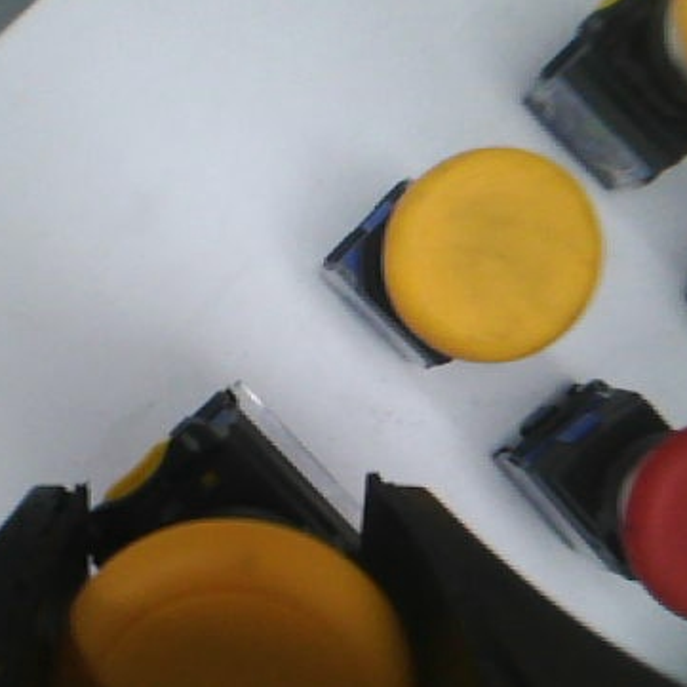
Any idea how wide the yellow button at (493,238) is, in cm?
Something like 4 centimetres.

